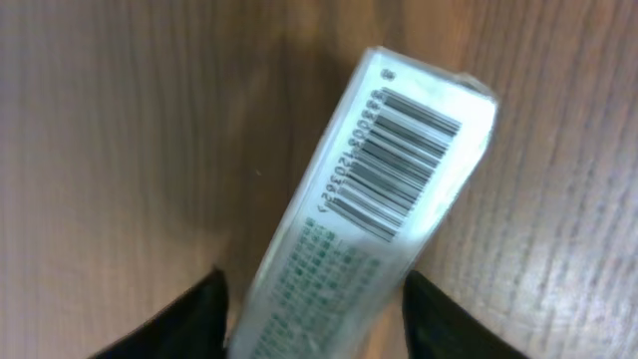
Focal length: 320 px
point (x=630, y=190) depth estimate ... 0.090m
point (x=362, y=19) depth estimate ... 0.105m
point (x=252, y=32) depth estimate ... 0.118m
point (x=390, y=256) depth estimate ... 0.063m
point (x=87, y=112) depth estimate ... 0.151m
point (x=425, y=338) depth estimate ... 0.079m
